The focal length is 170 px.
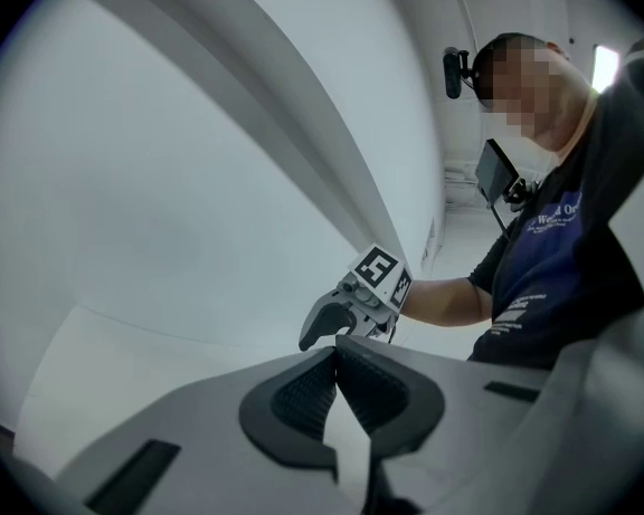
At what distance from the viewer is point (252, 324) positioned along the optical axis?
525mm

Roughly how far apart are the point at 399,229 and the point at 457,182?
6.441 ft

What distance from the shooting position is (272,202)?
1.602 feet

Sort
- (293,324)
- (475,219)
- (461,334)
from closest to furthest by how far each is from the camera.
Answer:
(293,324)
(461,334)
(475,219)

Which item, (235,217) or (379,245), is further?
(379,245)

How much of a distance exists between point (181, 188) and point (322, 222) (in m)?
0.481

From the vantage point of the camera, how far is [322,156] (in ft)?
1.858

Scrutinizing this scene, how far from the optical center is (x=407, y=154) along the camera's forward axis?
0.737m

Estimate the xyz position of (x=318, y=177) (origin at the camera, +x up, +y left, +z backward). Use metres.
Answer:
(0.300, 0.017, -0.591)

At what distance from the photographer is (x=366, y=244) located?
3.141 feet

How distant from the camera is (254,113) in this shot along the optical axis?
1.198 ft

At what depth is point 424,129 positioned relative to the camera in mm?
908

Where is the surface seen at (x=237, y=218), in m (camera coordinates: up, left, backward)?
(0.104, 0.228, -0.425)

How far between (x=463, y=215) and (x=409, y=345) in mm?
2180

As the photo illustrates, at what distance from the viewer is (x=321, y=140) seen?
19.22 inches

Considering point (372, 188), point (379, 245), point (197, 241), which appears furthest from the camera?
point (379, 245)

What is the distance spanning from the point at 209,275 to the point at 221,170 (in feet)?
0.887

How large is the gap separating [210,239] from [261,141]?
0.303 m

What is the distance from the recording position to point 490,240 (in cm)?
180.8

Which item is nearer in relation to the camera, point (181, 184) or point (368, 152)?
point (181, 184)

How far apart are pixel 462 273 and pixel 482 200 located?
1.138m

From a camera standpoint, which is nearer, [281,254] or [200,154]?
[200,154]

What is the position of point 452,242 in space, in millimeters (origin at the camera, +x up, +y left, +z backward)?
(212, -1977, -2157)
